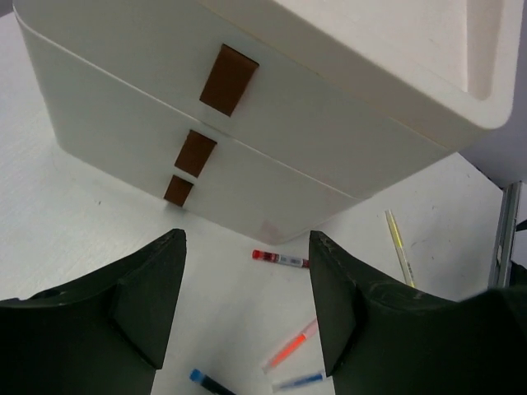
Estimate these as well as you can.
1. Turn this photo 90° to the right: does the yellow pen @ [396, 234] end up above or below the orange pen @ [275, 360]?
below
2. From the camera's view, which side of the yellow pen @ [396, 234] should you push, right or left, to slide it toward the dark blue pen @ [198, 378]?
right
